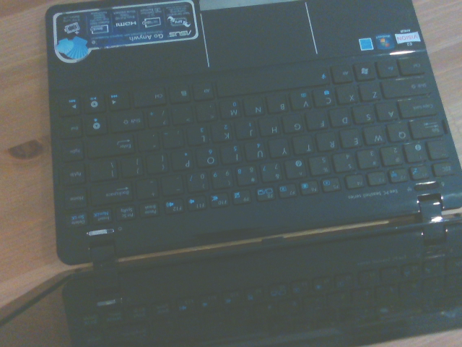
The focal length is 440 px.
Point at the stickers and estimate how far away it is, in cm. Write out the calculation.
Location: (123, 28)
Opposite edges: (53, 38), (196, 23)
Size in the image = sqrt((196 - 53)^2 + (38 - 23)^2) = 144 px
Actual size: about 11.0 cm
Depth = focal length * actual size / size in the image = 440 * 11.0 / 144 = 33.6 cm
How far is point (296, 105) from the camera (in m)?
0.329
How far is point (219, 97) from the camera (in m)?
0.329
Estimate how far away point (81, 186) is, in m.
0.309
